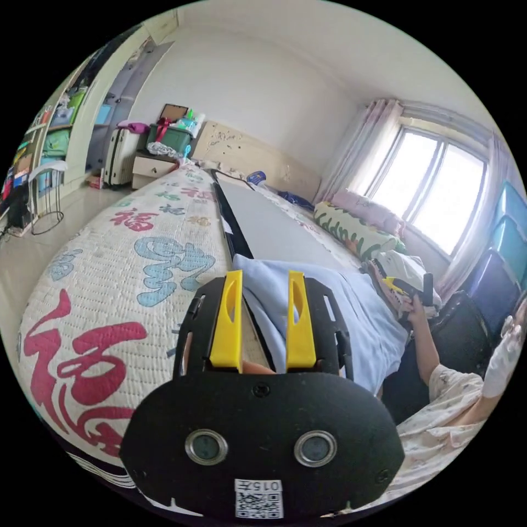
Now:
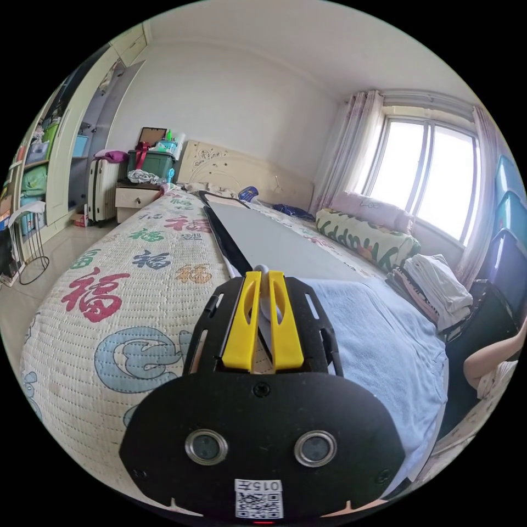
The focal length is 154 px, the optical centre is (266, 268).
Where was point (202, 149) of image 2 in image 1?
[219, 130]
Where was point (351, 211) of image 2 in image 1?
[347, 207]
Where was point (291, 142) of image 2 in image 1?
[305, 135]
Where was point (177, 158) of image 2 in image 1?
[195, 136]
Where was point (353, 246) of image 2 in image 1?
[342, 238]
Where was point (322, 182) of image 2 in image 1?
[329, 177]
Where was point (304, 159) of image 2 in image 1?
[316, 153]
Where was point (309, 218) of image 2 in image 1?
[310, 208]
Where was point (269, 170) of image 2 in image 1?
[280, 158]
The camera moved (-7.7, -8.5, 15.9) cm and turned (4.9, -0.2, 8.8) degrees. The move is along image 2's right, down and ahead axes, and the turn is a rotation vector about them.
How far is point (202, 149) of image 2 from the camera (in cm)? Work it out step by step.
Match in image 1: (219, 130)
Lens distortion: too large to triangulate
Depth by eye: about 156.4 cm
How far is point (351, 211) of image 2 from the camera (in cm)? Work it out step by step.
Match in image 1: (347, 207)
Lens distortion: too large to triangulate
Depth by eye: about 135.1 cm
